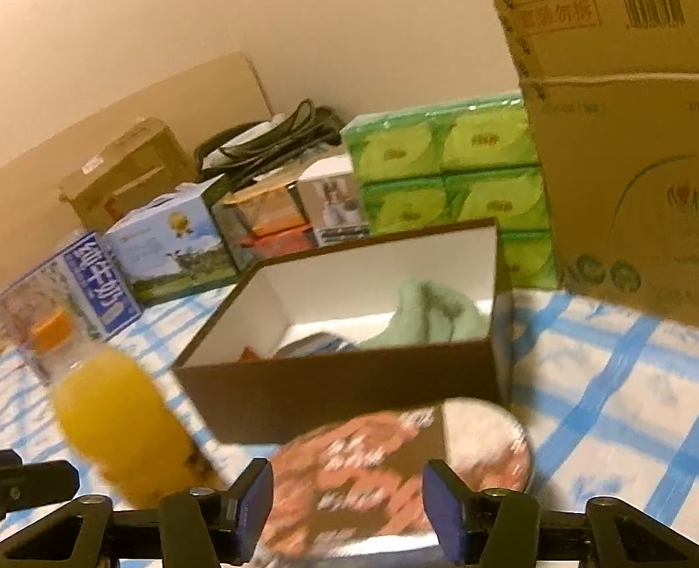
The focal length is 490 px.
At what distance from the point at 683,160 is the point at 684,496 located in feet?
0.953

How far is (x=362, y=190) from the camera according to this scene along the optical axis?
0.695 metres

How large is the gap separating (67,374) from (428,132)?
1.605ft

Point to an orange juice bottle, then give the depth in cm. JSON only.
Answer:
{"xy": [118, 417], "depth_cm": 31.5}

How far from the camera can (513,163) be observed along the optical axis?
55.9cm

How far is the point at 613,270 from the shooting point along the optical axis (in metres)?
0.511

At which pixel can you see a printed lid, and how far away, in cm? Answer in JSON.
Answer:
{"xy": [402, 463], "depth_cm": 33.3}

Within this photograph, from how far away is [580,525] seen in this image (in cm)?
7.8

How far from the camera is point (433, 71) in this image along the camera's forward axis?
1242 mm

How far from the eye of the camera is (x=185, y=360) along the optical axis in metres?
0.531

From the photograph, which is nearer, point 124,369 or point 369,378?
point 124,369

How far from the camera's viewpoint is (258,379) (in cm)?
46.4

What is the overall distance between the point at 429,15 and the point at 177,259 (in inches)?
34.06

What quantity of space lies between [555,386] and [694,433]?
15.0 centimetres

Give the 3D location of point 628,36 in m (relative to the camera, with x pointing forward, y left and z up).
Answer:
(0.348, -0.242, 0.228)

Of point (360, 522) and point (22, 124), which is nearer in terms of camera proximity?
point (360, 522)

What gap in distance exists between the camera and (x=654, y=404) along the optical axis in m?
0.383

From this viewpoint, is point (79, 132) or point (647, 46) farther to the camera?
point (79, 132)

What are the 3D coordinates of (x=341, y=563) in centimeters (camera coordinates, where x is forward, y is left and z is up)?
(28.9, 0.5, -18.3)
